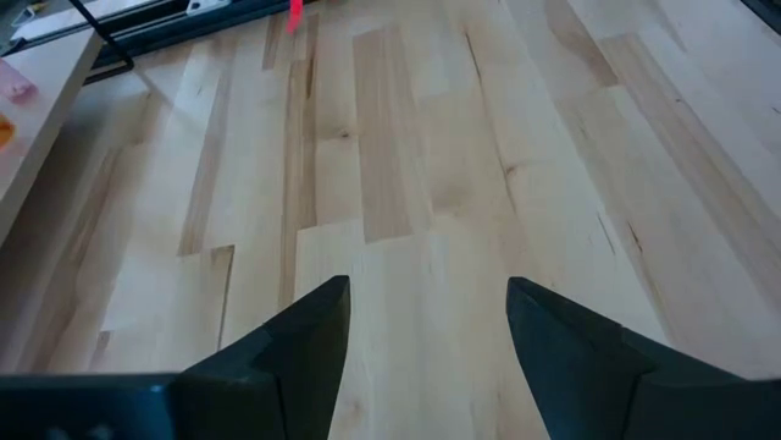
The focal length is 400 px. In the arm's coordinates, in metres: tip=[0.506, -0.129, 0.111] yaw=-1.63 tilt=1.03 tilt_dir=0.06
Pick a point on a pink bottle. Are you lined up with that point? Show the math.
Pink bottle: at (20, 92)
Going straight down, the gripper lands at: (457, 386)
Error right in the picture ≈ -0.354 m
Error up in the picture ≈ 0.253 m
Picture right, in the arm's axes = (cos(yaw), sin(yaw)) = (cos(-1.63), sin(-1.63)) = (-0.059, -0.998)
Picture up, in the arm's axes = (-sin(yaw), cos(yaw)) = (0.998, -0.059)
Move = error right × picture right + error up × picture up = -0.354 × (-0.059, -0.998) + 0.253 × (0.998, -0.059) = (0.273, 0.338) m
New position = tip + move = (0.506, -0.129) + (0.273, 0.338) = (0.779, 0.209) m
Length of the move = √(0.273² + 0.338²) = 0.434 m
Lined up (within 0.02 m)? 0.434 ≥ 0.02, so no
